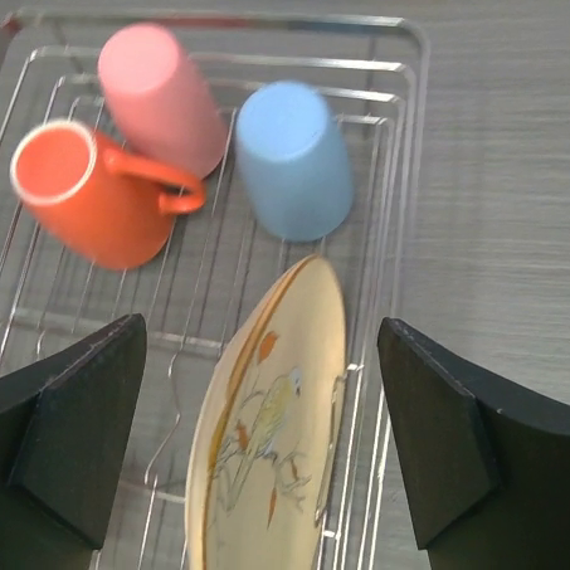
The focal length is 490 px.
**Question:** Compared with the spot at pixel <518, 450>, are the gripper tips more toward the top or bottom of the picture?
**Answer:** Top

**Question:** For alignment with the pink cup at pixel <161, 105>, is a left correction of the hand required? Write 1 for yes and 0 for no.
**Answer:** 1

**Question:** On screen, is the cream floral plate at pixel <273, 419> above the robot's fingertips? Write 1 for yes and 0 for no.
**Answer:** 0

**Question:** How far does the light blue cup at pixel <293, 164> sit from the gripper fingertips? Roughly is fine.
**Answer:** About 16 cm

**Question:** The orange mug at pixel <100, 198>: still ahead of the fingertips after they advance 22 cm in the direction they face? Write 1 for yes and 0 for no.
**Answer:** 0

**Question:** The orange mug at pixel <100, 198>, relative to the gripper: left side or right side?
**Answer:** Left

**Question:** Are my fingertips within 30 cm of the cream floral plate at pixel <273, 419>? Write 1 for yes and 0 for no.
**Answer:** 1

